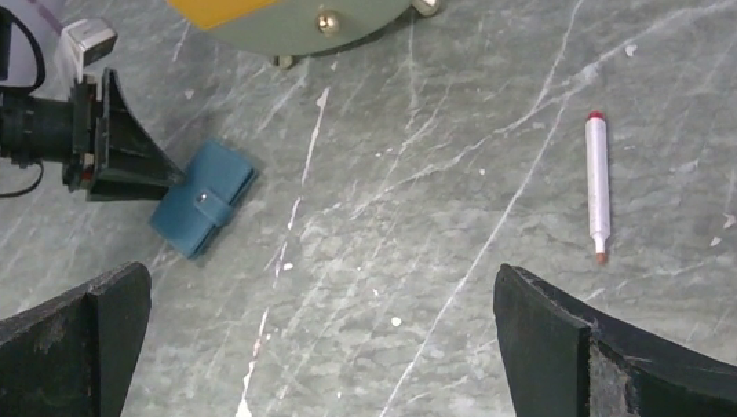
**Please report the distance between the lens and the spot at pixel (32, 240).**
It's roughly 66.7cm from the lens.

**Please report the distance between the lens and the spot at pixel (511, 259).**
It's roughly 42.7cm from the lens.

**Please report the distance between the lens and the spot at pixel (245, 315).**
It's roughly 50.3cm from the lens.

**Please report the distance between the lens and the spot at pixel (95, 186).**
It's roughly 54.1cm from the lens.

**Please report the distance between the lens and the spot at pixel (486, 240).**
It's roughly 44.0cm from the lens.

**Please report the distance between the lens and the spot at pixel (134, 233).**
It's roughly 60.0cm from the lens.

